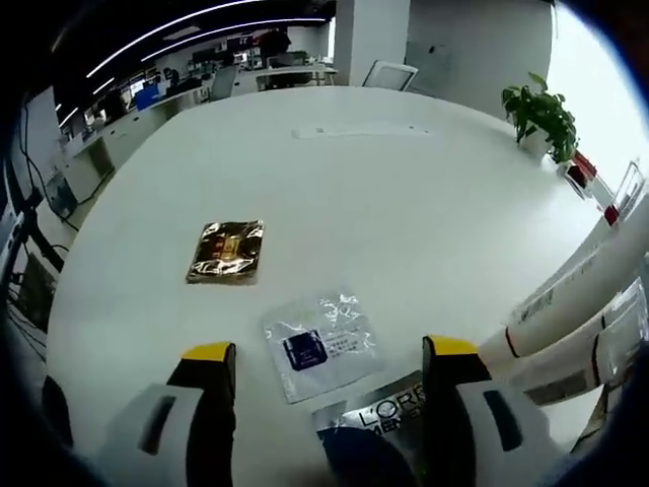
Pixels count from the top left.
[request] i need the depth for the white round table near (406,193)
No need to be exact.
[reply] Estimated at 23 centimeters.
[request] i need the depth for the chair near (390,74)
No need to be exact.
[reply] Estimated at 83 centimeters.
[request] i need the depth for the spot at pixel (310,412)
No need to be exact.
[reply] Estimated at 10 centimeters.
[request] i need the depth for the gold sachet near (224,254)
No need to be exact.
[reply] Estimated at 17 centimeters.
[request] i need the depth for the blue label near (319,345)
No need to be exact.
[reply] Estimated at 12 centimeters.
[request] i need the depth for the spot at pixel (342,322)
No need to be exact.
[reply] Estimated at 13 centimeters.
